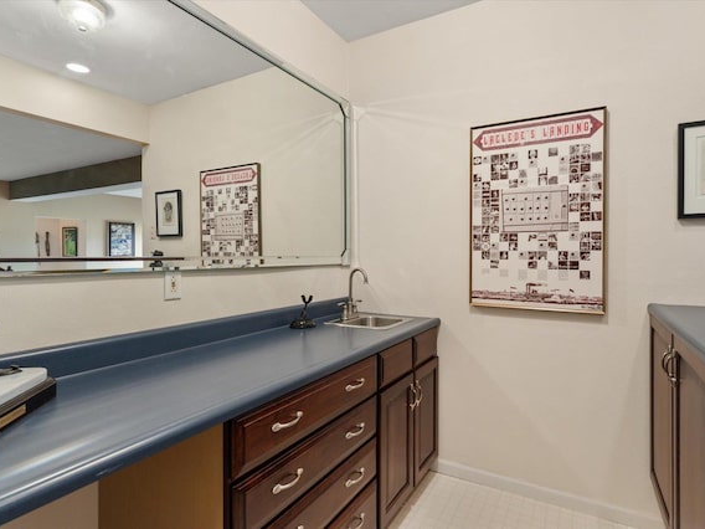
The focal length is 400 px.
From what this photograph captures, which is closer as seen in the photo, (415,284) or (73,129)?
(73,129)

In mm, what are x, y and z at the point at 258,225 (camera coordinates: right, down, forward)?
(-464, -195, 2025)

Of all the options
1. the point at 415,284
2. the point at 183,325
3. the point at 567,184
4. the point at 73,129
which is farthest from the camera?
the point at 415,284

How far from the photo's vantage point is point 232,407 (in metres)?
1.00

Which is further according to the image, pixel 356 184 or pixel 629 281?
pixel 356 184

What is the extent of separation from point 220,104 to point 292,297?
39.0 inches

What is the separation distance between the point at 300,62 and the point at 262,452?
200 centimetres

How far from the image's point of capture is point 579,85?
190 centimetres

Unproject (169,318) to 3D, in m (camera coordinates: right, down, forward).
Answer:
(-0.70, 0.21, 1.58)

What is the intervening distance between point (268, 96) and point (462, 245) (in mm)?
1285

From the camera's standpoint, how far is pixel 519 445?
6.74 feet

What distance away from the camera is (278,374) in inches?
48.5

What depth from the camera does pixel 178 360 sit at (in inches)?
56.7

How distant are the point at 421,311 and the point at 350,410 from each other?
0.98 metres

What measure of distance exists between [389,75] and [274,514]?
2.33 meters

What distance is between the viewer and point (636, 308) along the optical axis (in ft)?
5.84

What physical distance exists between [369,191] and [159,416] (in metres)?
1.88

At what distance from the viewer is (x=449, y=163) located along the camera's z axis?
2.25 meters

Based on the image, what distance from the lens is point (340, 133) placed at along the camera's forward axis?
8.46 ft

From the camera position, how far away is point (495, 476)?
6.95 ft

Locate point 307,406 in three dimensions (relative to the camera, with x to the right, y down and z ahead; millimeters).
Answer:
(-140, 446, 1266)

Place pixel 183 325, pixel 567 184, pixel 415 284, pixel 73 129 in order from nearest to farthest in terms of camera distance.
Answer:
pixel 73 129
pixel 183 325
pixel 567 184
pixel 415 284

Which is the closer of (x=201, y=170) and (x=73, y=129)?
(x=73, y=129)
